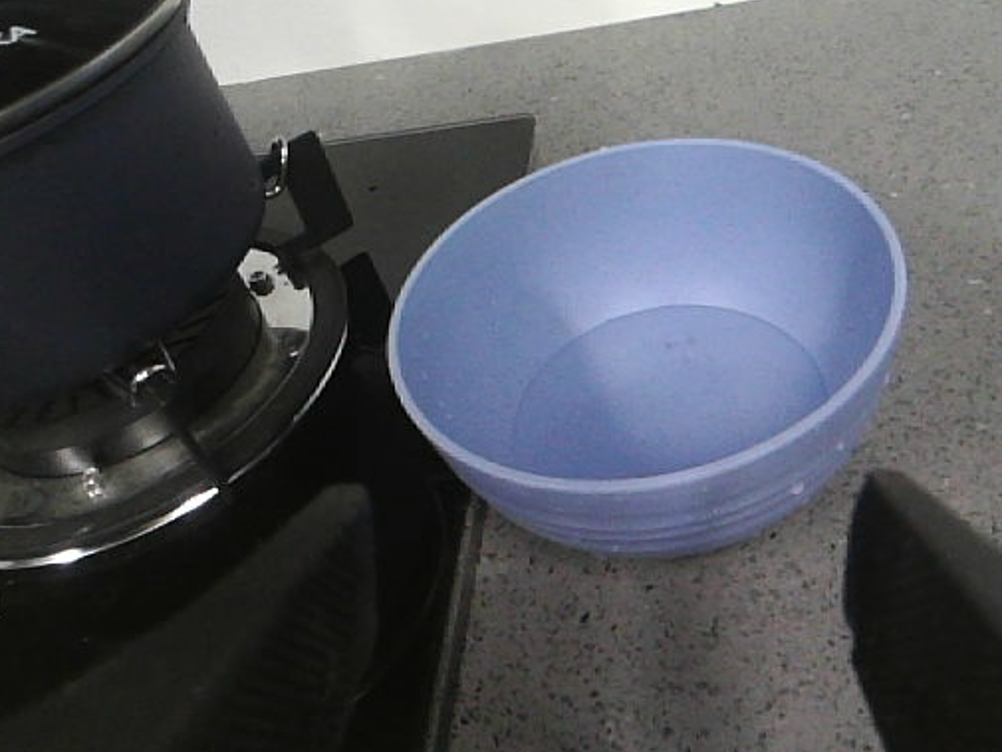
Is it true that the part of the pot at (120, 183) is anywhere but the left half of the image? no
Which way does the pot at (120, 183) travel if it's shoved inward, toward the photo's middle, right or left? right
